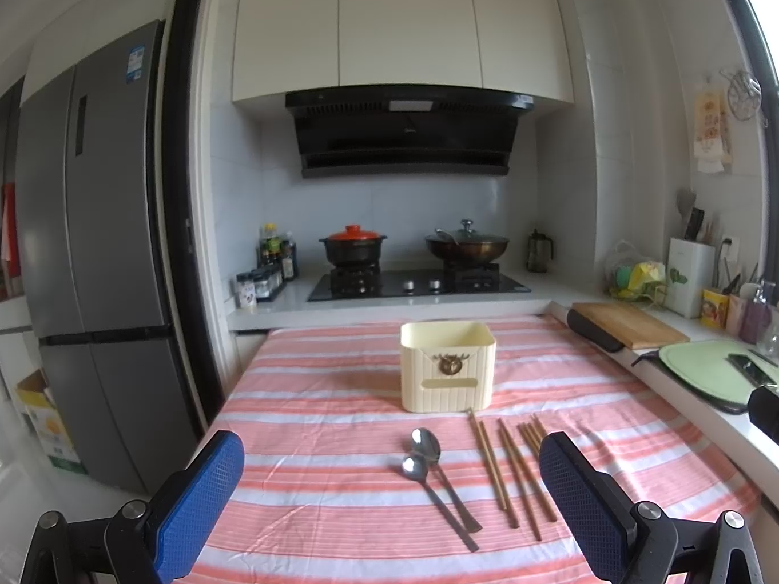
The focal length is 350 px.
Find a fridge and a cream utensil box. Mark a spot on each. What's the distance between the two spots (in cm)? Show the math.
Fridge: pixel (92, 266), depth ≈ 85.8 cm
Cream utensil box: pixel (448, 359), depth ≈ 56.6 cm
Offset in the image plane ≈ 112.6 cm
Depth offset = 85.8 - 56.6 = 29.2 cm
Straight-line distance = √(offset in the image plane² + depth offset²) = √(112.6² + 29.2²) = 116.3 cm
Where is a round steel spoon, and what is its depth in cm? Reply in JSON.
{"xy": [425, 444], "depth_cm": 49.9}
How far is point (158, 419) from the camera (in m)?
1.054
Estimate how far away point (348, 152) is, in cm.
126.8
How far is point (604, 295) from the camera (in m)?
1.072
